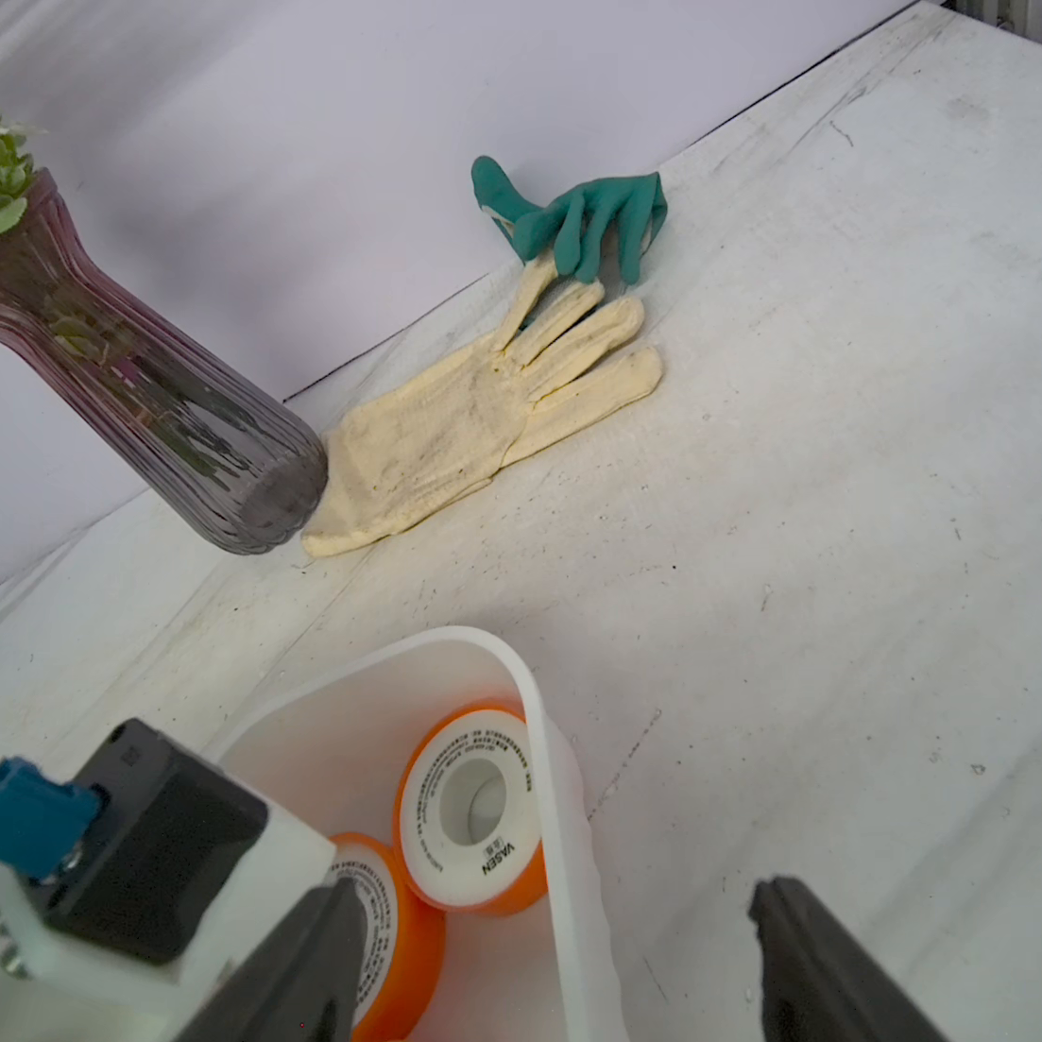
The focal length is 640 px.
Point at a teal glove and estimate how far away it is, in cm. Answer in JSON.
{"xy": [572, 222], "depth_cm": 38.6}
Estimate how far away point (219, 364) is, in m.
0.411
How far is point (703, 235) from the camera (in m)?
0.414
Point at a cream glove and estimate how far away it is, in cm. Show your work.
Location: (421, 446)
Opposite edges: (330, 474), (637, 299)
Span in pixels = √((637 − 330)² + (474 − 299)²) = 353 px
Actual span ≈ 23.3 cm
Distance = focal length × actual span ÷ span in pixels = 640 × 23.3 ÷ 353 = 42.2 cm
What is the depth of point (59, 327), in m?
0.336
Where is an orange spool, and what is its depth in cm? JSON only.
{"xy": [466, 805], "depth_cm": 25.6}
